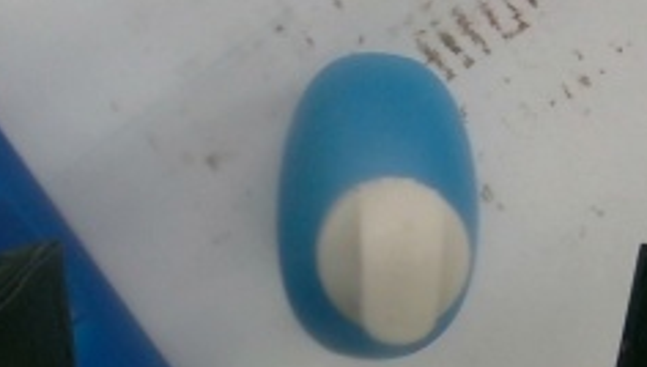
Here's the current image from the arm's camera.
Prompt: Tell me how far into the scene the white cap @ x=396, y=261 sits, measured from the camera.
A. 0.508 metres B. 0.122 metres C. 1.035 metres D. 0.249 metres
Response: B. 0.122 metres

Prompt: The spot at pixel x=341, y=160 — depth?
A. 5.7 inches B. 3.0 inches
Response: A. 5.7 inches

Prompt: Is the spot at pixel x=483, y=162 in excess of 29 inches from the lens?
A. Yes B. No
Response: B. No

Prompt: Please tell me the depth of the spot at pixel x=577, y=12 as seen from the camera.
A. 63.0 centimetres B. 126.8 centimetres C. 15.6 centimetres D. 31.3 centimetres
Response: D. 31.3 centimetres

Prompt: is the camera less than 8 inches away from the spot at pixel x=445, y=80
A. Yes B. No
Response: B. No

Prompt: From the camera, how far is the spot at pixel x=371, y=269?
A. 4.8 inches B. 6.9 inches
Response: A. 4.8 inches

